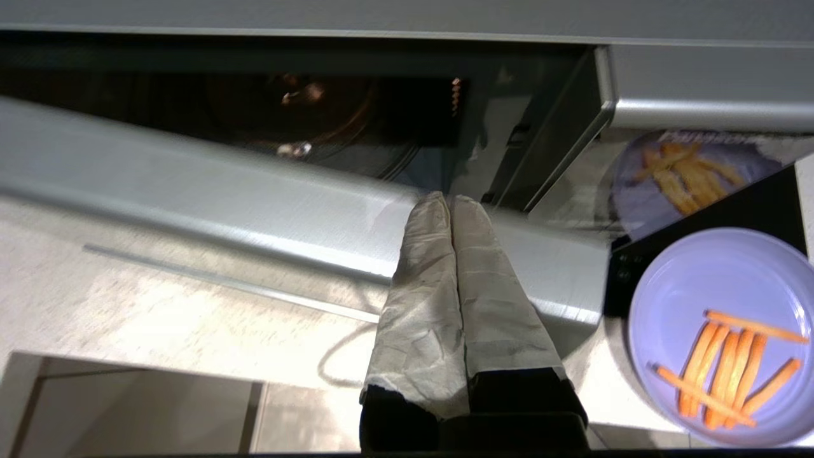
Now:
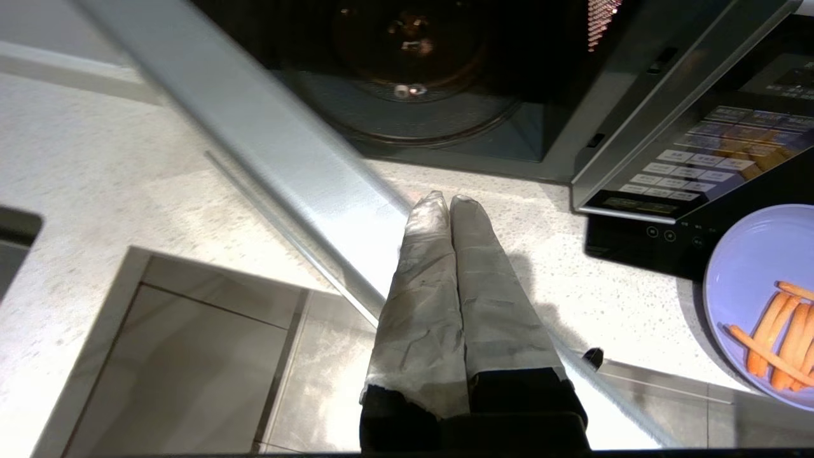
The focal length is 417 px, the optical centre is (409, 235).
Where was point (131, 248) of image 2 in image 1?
[13, 354]
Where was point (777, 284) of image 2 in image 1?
[706, 313]
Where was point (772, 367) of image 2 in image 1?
[704, 406]
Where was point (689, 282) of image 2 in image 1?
[617, 320]
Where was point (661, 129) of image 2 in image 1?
[535, 204]
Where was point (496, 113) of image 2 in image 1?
[390, 165]
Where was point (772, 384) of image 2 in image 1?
[705, 423]
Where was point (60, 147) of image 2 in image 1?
out of view
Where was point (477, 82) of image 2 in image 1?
[368, 131]
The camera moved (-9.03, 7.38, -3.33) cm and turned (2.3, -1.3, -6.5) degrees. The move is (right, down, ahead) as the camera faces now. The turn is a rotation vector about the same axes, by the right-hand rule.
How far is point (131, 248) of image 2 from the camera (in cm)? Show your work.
In image 1: (13, 354)
Lens distortion: small
Without the rotation = (13, 354) rotated by (-2.3, 1.3, 6.5) degrees = (15, 325)
Shift in x = 15 - 131 = -116 px
Pixels from centre = 15 - 409 = -394 px
Depth = (focal length * move right - pixels from centre * move ahead) / shift = (417 * (-9.03) - (-394) * (-3.33)) / (-116) = (-3765.51 - 1312.02) / (-116) = -5077.53 / (-116) = 43.8 cm
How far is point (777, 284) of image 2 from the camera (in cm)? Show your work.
In image 1: (706, 313)
Lens distortion: small
Without the rotation = (706, 313) rotated by (-2.3, 1.3, 6.5) degrees = (712, 367)
Shift in y = 367 - 284 = 83 px
Pixels from centre = 367 - 235 = 132 px
Depth = (focal length * move down - pixels from centre * move ahead) / shift = (417 * 7.38 - 132 * (-3.33)) / 83 = (3077.46 - (-439.56)) / 83 = 3517.02 / 83 = 42.4 cm
